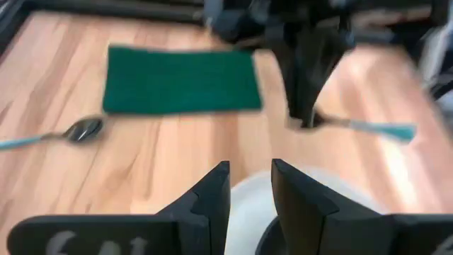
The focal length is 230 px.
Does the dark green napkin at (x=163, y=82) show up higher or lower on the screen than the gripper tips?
Higher
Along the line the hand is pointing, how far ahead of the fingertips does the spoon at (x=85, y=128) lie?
17.4 cm
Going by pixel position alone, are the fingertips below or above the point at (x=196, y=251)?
Above
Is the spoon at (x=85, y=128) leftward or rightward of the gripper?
Left
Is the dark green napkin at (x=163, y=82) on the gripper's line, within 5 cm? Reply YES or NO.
NO
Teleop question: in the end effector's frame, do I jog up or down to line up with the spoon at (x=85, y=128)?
Down
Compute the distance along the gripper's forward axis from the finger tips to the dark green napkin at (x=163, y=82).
25.1 cm
